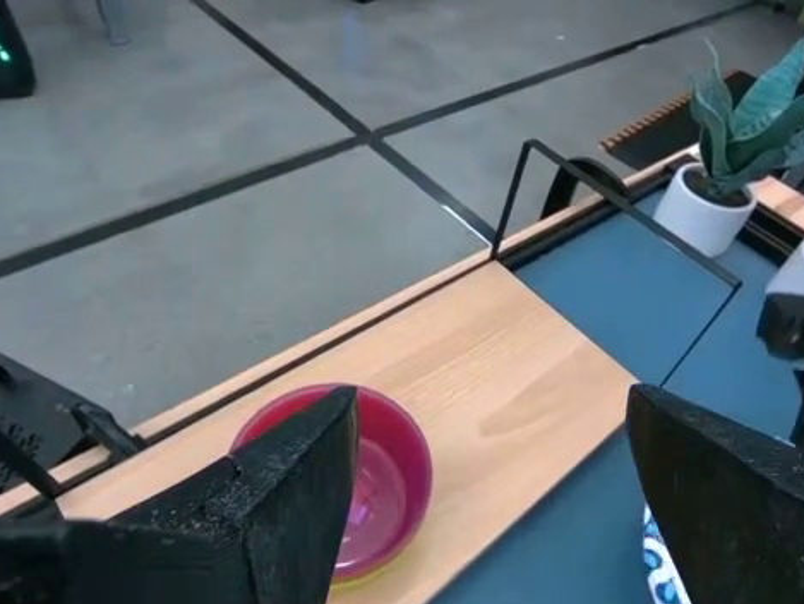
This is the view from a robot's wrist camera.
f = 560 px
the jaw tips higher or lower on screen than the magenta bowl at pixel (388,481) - Higher.
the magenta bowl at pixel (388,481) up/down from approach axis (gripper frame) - 167mm down.
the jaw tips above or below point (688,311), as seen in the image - Below.
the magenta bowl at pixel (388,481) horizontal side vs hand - Left.
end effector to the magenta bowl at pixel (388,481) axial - 202mm.
